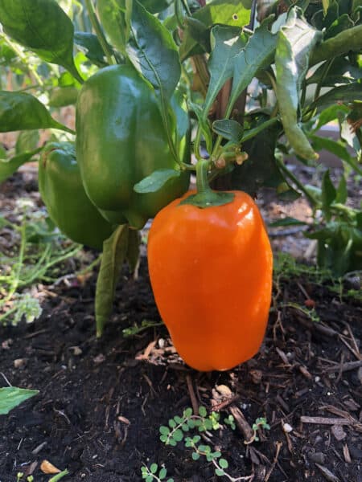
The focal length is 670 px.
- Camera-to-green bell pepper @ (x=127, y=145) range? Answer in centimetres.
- The depth is 40.3 cm.
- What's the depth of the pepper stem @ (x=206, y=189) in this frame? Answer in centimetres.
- The camera is 40.0 cm from the pepper stem @ (x=206, y=189).
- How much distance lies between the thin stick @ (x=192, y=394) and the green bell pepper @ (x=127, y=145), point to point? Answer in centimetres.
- I get 16.6 cm.
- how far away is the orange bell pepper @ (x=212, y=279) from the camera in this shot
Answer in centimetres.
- The orange bell pepper @ (x=212, y=279) sits about 39.4 cm away.
